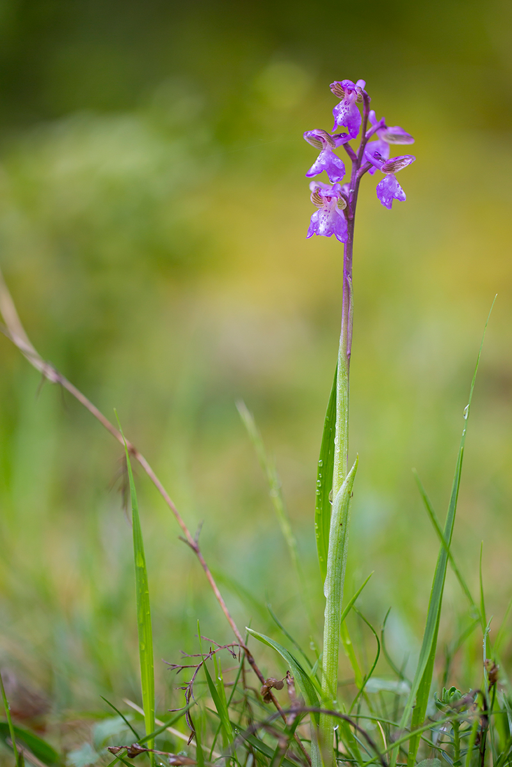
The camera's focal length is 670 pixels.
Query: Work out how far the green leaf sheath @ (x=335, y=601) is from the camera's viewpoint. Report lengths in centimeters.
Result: 16.5 centimeters.
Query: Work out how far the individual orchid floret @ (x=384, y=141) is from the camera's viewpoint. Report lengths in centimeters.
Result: 17.9 centimeters.
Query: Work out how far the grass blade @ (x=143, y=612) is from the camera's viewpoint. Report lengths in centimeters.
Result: 17.0 centimeters.
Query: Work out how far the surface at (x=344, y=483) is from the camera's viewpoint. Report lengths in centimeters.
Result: 16.1 centimeters.
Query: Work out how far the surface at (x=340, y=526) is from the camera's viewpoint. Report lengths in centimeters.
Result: 16.3 centimeters.
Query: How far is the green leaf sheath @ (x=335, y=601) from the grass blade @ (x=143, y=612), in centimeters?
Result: 4.9 centimeters.
